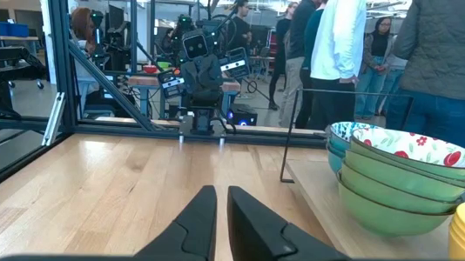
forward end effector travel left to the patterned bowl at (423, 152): 22.6 cm
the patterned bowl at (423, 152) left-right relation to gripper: right
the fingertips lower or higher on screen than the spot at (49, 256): higher
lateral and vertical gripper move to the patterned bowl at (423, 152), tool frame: 26.8 cm right; 6.1 cm down
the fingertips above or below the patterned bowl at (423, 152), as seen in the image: below
